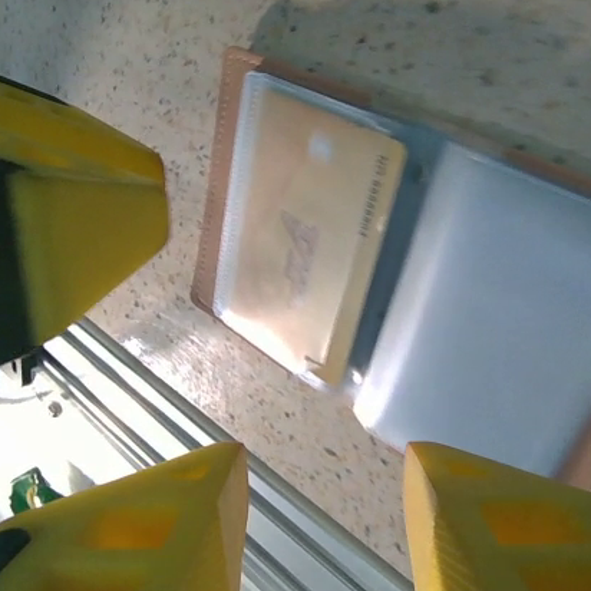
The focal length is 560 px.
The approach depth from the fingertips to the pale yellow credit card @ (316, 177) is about 9.6 centimeters.
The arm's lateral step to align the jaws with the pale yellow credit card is 0.2 centimeters to the left.
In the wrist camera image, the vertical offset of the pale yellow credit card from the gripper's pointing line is 2.0 centimeters up.
